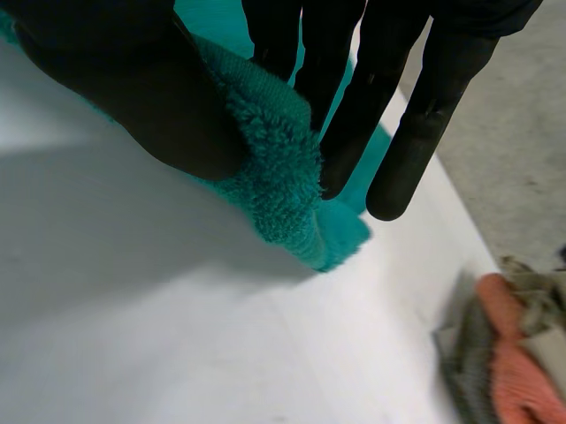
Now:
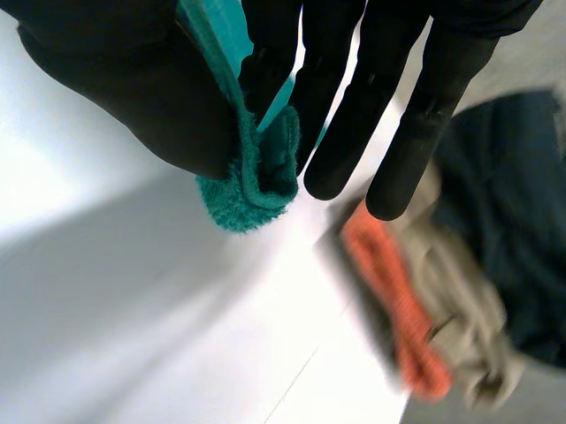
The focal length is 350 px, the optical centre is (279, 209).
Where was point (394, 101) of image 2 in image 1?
[450, 183]
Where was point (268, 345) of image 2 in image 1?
out of view
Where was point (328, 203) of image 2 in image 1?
[429, 328]
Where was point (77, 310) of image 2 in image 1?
out of view
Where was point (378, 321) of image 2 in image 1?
out of view
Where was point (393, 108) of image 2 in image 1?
[451, 192]
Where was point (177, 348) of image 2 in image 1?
out of view
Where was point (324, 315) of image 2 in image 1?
out of view
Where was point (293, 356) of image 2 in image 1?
out of view
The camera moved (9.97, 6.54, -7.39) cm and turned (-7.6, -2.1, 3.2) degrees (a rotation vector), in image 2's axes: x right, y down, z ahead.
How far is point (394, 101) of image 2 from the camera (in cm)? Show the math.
Match in image 1: (450, 183)
Lens distortion: small
Without the rotation = (450, 183) rotated by (7.6, 2.1, -3.2) degrees = (467, 124)
Disparity in x = 467 - 394 = 73 px
Pixels from centre = 467 - 279 = 188 px
Depth = (focal length × move right - pixels from centre × move ahead) / disparity = (350 × 9.97 - 188 × (-7.39)) / 73 = (3489.5 - (-1389.32)) / 73 = 4878.82 / 73 = 66.8 cm
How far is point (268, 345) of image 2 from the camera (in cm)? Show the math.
Match in image 1: out of view, so can't triangulate
Estimated depth ≈ 28.2 cm
